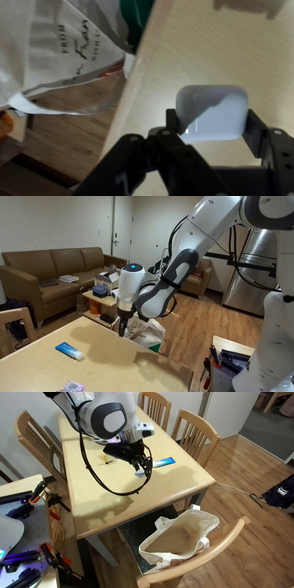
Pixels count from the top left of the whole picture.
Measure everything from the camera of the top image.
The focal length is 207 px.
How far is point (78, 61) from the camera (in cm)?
34.0
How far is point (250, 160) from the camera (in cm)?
32.0
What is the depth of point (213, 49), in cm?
26.2
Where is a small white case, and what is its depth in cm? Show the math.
Pixel: (214, 113)
Edges: (176, 114), (247, 113)
Span in pixels = √((247 − 176)² + (114 − 113)²) = 71 px
Physical span ≈ 5.3 cm
Depth = focal length × physical span ÷ span in pixels = 207 × 5.3 ÷ 71 = 15.5 cm
